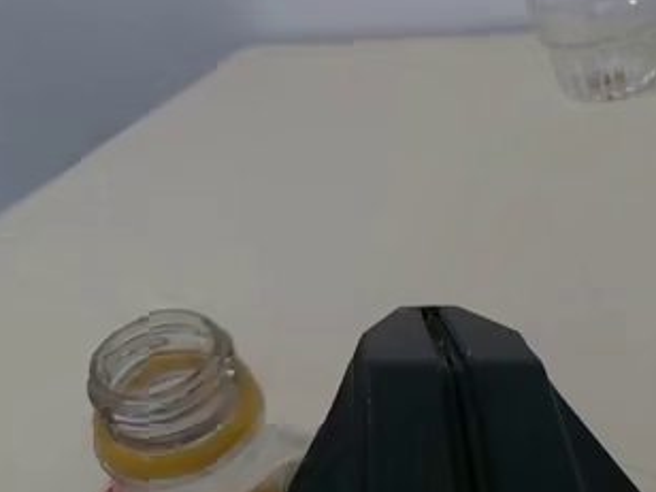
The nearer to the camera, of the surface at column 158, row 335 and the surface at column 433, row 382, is the surface at column 433, row 382.
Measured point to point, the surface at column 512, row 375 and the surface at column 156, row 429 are 72 millimeters apart.
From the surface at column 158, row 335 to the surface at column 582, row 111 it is 442 millimeters.
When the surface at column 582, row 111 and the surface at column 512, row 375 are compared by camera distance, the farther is the surface at column 582, row 111.
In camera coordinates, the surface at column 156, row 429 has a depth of 130 millimeters.
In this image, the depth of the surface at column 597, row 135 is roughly 498 millimeters.
